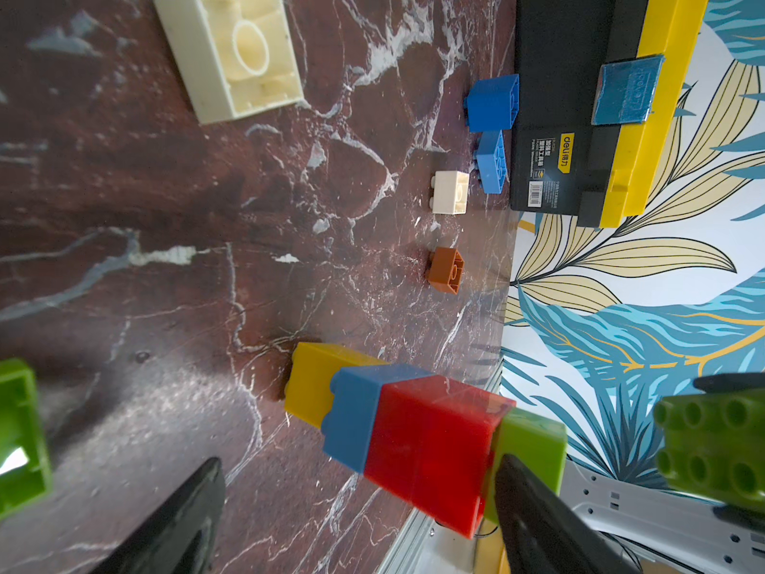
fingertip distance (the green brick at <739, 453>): 5 in.
